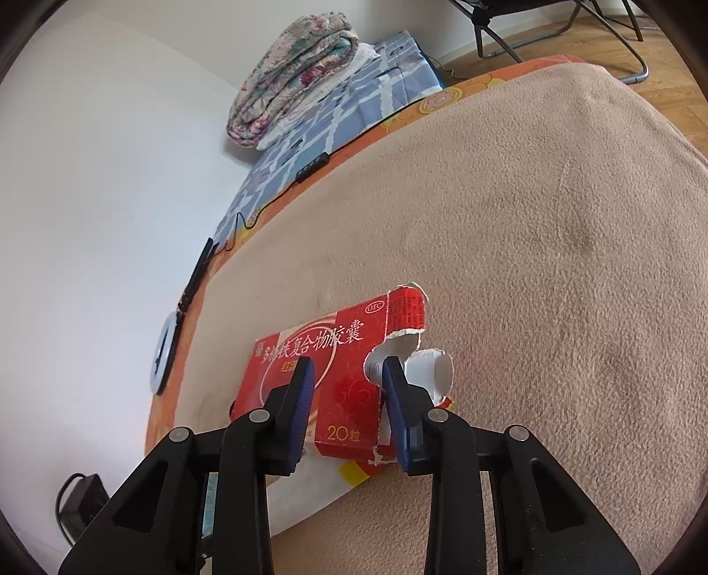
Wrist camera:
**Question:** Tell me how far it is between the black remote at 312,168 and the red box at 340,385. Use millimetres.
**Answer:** 348 mm.

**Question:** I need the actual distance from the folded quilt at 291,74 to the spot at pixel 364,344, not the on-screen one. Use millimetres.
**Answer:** 1137 mm.

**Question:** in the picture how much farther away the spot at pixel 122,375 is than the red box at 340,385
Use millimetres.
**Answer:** 516 mm.

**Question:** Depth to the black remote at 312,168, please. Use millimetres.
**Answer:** 373 mm.

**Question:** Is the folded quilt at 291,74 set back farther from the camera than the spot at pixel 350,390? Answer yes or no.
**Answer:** Yes.

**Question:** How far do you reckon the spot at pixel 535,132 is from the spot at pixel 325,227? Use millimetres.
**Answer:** 196 mm.

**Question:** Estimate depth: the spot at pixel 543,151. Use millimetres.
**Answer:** 121 mm.

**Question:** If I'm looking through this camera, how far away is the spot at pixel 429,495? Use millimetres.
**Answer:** 91 mm.

